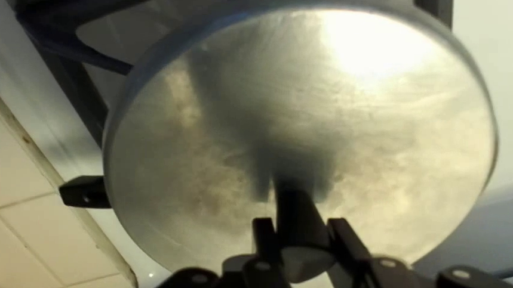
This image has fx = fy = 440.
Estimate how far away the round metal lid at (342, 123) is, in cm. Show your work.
Actual size ~ 13.9 cm
Endpoints: (105, 135), (493, 117)
Size in pixels = sqrt((493 - 105)**2 + (135 - 117)**2) = 388 px
Depth = focal length * actual size / size in pixels = 440 * 13.9 / 388 = 15.8 cm
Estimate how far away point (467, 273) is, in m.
0.121
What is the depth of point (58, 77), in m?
0.299
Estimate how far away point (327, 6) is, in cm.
12.9
